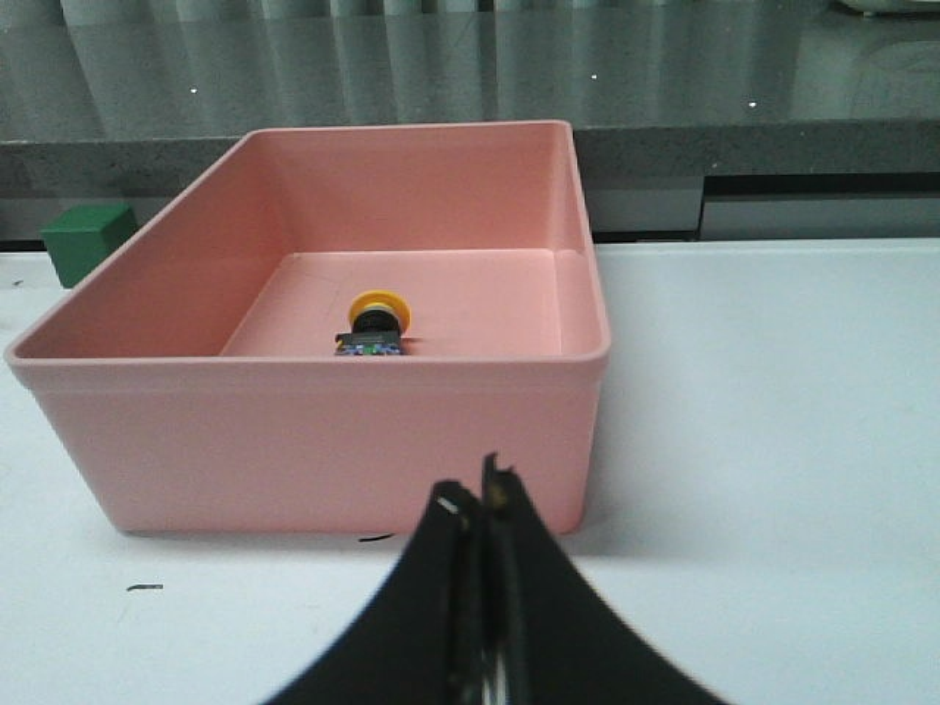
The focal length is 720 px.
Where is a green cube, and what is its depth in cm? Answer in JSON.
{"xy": [85, 234], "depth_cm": 53.9}
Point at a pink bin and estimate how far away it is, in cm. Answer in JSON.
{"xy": [187, 378], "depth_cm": 28.2}
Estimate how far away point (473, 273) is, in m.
0.545
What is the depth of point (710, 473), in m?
0.357
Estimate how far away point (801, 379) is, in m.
0.420
